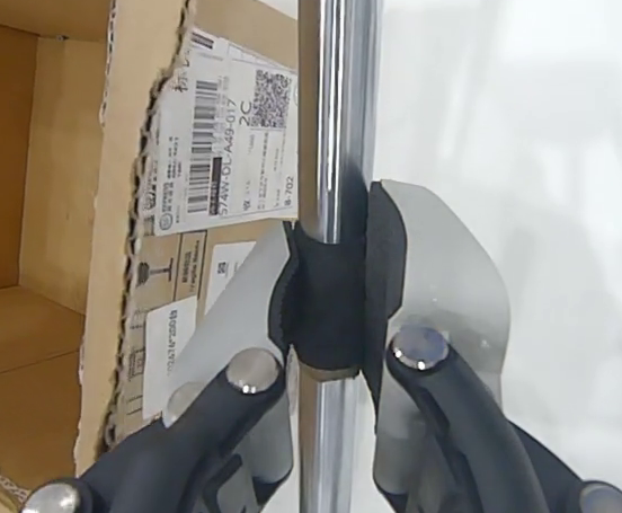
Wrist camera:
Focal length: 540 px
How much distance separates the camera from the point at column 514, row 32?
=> 0.266 m
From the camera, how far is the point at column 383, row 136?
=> 0.311 m
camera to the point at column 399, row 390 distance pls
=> 0.081 m
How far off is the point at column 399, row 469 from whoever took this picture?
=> 0.089 m
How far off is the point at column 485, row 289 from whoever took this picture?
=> 0.093 m
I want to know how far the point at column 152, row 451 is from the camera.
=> 0.077 m
